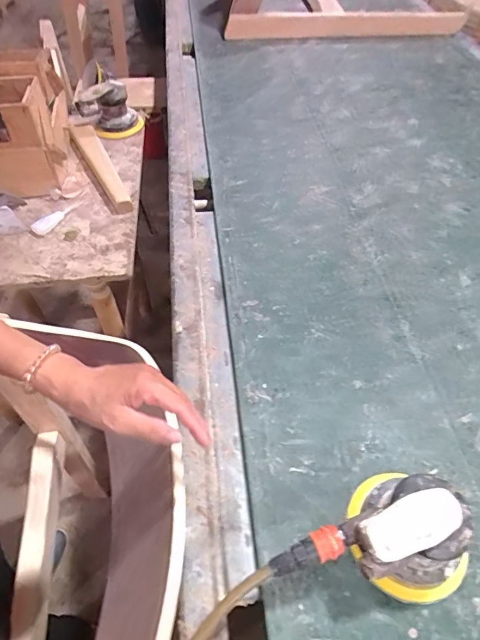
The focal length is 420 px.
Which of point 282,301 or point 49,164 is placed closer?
point 282,301

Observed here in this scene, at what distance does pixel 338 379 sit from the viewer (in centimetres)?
54.8

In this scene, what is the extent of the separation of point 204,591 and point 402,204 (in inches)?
26.68

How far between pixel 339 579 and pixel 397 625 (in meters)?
0.060

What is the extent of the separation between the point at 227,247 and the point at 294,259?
114 mm

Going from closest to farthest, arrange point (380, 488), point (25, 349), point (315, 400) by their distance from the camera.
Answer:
1. point (25, 349)
2. point (380, 488)
3. point (315, 400)

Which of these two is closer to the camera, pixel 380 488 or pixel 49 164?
pixel 380 488

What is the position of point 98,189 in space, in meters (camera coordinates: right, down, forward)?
(-0.279, -0.257, 0.830)

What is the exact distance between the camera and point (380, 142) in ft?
2.939

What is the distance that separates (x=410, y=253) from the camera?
2.292ft

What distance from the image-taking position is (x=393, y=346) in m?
0.587

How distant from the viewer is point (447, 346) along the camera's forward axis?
23.01 inches

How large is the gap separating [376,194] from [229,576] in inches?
25.98

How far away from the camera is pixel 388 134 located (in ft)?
3.006

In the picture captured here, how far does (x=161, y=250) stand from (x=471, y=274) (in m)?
1.279

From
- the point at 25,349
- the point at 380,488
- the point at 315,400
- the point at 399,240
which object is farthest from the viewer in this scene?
the point at 399,240

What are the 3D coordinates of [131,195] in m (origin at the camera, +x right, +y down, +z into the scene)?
(-0.203, -0.234, 0.793)

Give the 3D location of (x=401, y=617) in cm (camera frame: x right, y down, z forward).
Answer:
(15.1, 27.9, 39.4)

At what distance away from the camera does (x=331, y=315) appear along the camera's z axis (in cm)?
61.0

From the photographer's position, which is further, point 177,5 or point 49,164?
point 177,5

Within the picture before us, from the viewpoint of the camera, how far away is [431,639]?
383 millimetres

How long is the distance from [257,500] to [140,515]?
0.145m

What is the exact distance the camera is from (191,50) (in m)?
1.134
